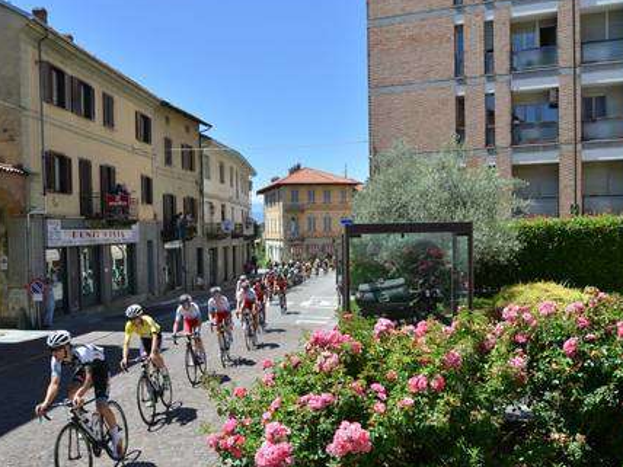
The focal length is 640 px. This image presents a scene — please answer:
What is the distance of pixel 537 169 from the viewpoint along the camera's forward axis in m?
29.2

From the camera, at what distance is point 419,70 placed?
98.1ft

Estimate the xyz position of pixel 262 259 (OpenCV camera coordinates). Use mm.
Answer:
(-5786, 3120, 75877)

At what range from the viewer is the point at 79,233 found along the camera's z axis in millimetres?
24179

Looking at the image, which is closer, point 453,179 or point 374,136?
point 453,179

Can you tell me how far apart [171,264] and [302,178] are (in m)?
44.6

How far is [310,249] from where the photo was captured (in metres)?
78.2

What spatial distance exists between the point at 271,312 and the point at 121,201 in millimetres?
8060

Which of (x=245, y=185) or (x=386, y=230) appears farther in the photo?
(x=245, y=185)

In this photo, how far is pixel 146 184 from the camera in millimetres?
31767

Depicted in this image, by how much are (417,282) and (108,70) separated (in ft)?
57.8

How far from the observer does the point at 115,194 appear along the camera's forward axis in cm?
2701

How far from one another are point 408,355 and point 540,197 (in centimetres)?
2518

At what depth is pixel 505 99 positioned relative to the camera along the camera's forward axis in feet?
94.4

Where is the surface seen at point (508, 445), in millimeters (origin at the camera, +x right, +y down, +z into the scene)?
(1833, 1977, 5952)

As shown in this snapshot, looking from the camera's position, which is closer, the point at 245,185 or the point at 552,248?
the point at 552,248

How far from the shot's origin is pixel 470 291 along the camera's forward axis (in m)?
12.6

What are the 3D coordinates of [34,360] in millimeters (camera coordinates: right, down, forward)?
(-6299, 2876, 14347)

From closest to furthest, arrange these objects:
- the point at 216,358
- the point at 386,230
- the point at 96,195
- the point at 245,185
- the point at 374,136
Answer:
the point at 386,230 < the point at 216,358 < the point at 96,195 < the point at 374,136 < the point at 245,185

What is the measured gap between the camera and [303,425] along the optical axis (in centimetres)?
493

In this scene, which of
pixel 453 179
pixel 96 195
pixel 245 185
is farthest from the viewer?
pixel 245 185

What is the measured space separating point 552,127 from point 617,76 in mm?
3198

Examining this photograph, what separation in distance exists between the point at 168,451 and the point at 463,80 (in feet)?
82.9
